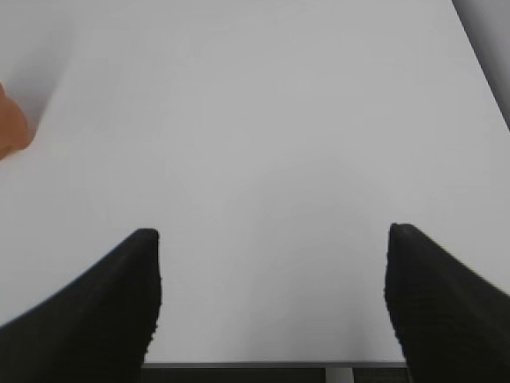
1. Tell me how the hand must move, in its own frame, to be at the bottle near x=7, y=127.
10.0 inches left, 2.5 inches down, 12.1 inches forward.
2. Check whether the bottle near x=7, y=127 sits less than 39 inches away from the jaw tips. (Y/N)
Y.
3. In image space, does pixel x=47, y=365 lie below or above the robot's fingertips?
Below.
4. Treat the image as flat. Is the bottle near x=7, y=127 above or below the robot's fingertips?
Above.
